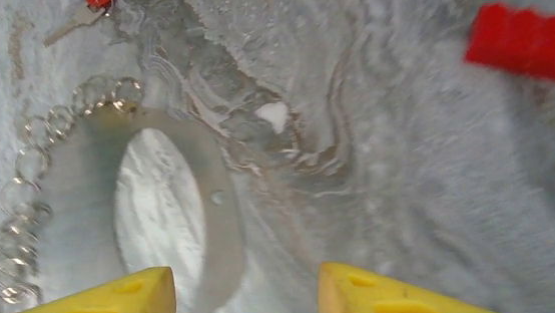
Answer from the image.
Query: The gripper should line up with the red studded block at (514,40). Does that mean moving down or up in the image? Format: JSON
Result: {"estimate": "up"}
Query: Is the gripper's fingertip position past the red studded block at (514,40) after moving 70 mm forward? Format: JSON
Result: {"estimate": false}
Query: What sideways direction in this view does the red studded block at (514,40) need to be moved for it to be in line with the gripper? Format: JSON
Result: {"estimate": "left"}
